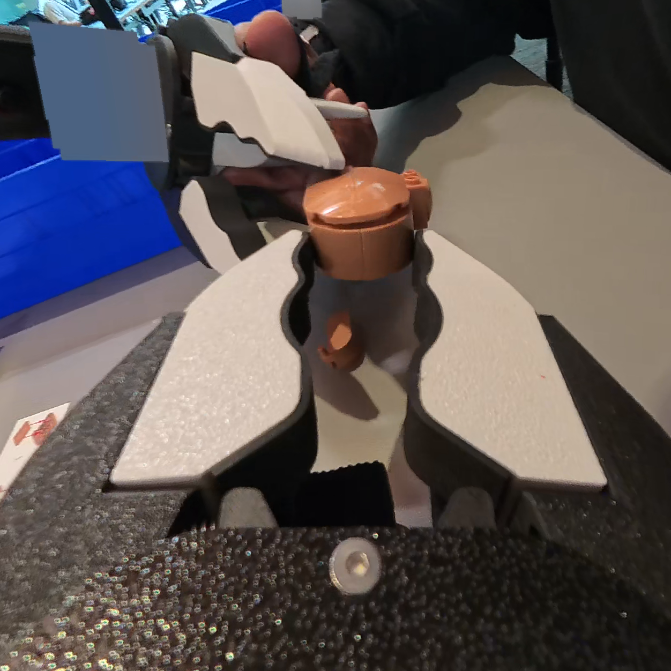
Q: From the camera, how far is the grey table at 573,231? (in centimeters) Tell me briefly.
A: The range from the camera to the grey table at 573,231 is 22.1 centimeters.
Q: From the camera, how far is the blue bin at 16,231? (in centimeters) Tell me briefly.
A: The range from the camera to the blue bin at 16,231 is 32.0 centimeters.
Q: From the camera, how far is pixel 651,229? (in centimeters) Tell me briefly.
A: The range from the camera to pixel 651,229 is 20.3 centimeters.
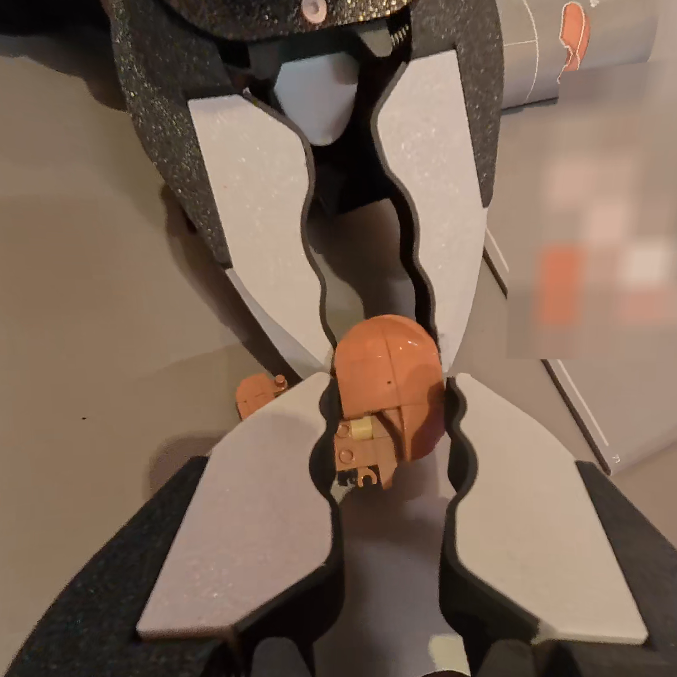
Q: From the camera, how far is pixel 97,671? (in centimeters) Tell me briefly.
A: The range from the camera to pixel 97,671 is 5.5 centimeters.
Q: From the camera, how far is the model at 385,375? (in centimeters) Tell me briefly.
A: The range from the camera to the model at 385,375 is 13.2 centimeters.
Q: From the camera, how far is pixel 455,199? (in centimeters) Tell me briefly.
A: The range from the camera to pixel 455,199 is 13.9 centimeters.
